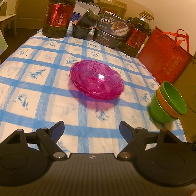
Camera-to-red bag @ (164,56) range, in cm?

55.4 centimeters

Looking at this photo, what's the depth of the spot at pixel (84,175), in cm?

4.5 centimeters

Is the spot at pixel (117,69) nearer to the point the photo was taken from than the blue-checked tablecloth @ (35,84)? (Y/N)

N

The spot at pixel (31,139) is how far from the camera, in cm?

8.1 centimeters

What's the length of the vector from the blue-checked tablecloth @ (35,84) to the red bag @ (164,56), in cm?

67.7 centimeters

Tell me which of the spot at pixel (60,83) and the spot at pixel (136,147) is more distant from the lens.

the spot at pixel (60,83)

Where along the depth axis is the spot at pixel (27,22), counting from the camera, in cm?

133.8 centimeters

